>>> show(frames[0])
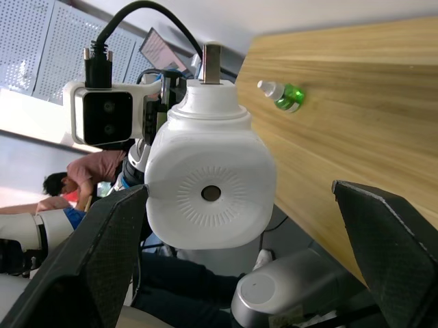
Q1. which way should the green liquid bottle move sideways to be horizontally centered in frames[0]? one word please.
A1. left

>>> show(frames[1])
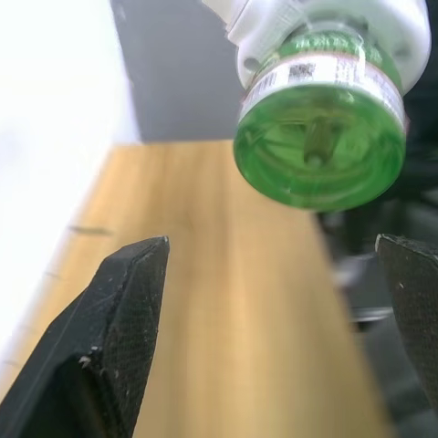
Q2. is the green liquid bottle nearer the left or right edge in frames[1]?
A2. right

